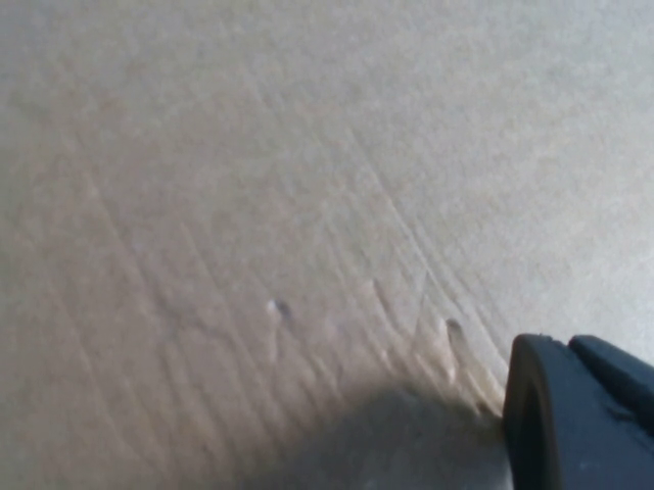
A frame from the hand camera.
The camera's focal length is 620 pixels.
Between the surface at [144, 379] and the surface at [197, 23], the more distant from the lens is the surface at [197, 23].
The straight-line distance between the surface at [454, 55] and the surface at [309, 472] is 0.08 metres.
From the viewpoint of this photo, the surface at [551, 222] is 0.10 metres away.
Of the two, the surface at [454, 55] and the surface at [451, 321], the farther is the surface at [454, 55].
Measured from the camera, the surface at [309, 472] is 0.07 metres away.
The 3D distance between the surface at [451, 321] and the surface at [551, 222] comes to 0.03 metres.
